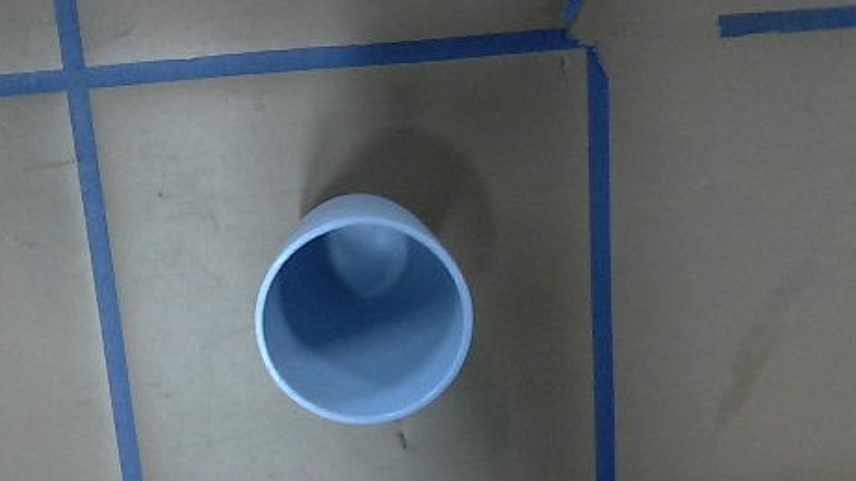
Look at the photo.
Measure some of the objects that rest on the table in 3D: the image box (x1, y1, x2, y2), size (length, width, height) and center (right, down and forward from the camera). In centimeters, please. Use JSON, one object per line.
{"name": "blue plastic cup", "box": [256, 195, 473, 425], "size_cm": [8.0, 8.0, 9.8], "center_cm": [-2.8, 1.7, 36.7]}

